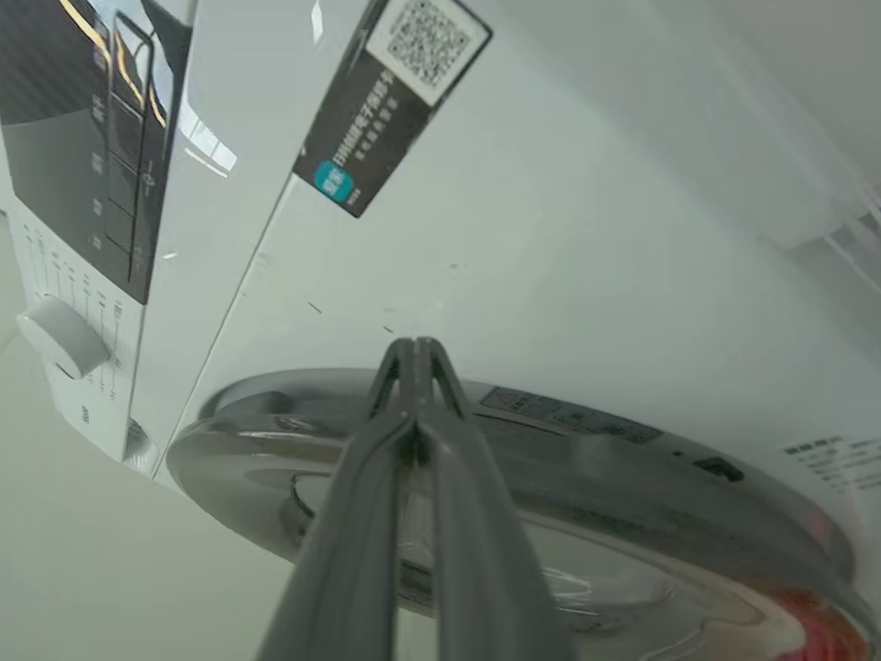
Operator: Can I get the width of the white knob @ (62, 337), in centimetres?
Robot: 5.5 centimetres
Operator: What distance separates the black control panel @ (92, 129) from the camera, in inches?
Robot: 7.4 inches
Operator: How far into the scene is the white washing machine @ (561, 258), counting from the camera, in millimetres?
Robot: 152 millimetres
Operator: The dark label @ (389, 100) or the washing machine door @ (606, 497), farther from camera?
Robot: the washing machine door
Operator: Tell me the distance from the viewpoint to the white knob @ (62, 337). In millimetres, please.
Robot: 295 millimetres
